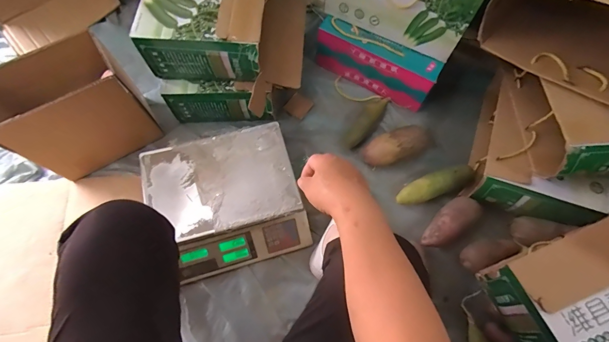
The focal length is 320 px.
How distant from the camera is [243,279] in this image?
2.470 ft

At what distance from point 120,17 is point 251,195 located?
0.815 meters

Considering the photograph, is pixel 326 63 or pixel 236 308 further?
pixel 326 63

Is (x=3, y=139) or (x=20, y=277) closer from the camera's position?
(x=3, y=139)

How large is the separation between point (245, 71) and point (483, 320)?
30.53 inches

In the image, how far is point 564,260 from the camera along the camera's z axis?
0.560 m

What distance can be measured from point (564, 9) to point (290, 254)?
2.491 feet

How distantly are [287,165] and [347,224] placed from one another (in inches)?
17.16

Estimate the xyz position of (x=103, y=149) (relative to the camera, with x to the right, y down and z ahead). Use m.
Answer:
(-0.492, -0.053, 0.789)

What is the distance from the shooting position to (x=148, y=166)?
73.5 cm

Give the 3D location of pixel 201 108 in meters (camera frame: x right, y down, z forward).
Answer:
(-0.267, -0.163, 0.835)

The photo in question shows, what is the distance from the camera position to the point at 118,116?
0.737 meters

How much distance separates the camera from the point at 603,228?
1.883ft

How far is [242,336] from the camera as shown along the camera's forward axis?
28.35 inches

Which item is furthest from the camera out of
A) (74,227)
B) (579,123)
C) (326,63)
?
(326,63)

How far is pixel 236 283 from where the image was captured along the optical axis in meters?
0.750

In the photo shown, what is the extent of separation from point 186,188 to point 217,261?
0.180 meters

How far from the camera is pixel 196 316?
27.87 inches

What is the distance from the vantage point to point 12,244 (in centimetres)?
78.8

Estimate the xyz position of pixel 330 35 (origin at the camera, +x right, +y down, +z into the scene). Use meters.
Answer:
(0.070, -0.366, 0.869)

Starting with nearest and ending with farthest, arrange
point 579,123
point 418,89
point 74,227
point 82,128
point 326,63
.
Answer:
point 74,227 < point 579,123 < point 82,128 < point 418,89 < point 326,63

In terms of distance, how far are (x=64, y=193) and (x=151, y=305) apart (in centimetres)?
56.4
